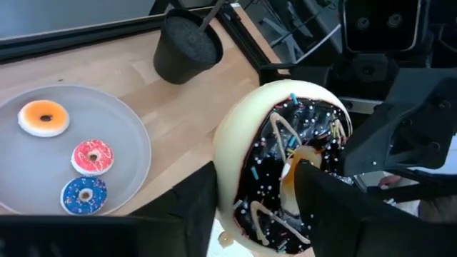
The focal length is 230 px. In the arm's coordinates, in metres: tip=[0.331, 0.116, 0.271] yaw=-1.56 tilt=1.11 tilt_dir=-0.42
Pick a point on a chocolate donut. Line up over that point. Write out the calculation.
Chocolate donut: at (286, 164)
Spot straight below the gripper: (96, 241)
Offset right in the image ≈ 0.004 m
Offset up in the image ≈ -0.002 m
Image right, in the arm's axes = (cos(yaw), sin(yaw)) = (cos(-1.56), sin(-1.56)) = (0.011, -1.000)
Image up, in the arm's axes = (-sin(yaw), cos(yaw)) = (1.000, 0.011)
Move = offset right × image right + offset up × image up = 0.004 × (0.011, -1.000) + (-0.002) × (1.000, 0.011) = (-0.002, -0.004) m
Goal = tip + move = (0.331, 0.116) + (-0.002, -0.004) = (0.329, 0.112) m
Distance to move = √((-0.002)² + (-0.004)²) = 0.004 m
Lined up before moving (within 0.02 m)? 0.004 < 0.02, so yes
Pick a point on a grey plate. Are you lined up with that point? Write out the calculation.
Grey plate: at (136, 154)
Spot straight below the gripper: (96, 241)
Offset right in the image ≈ 0.017 m
Offset up in the image ≈ 0.123 m
Image right, in the arm's axes = (cos(yaw), sin(yaw)) = (cos(-1.56), sin(-1.56)) = (0.011, -1.000)
Image up, in the arm's axes = (-sin(yaw), cos(yaw)) = (1.000, 0.011)
Move = offset right × image right + offset up × image up = 0.017 × (0.011, -1.000) + 0.123 × (1.000, 0.011) = (0.123, -0.016) m
Goal = tip + move = (0.331, 0.116) + (0.123, -0.016) = (0.454, 0.100) m
Distance to move = √(0.123² + (-0.016)²) = 0.124 m
Lined up (within 0.02 m)? 0.124 ≥ 0.02, so no
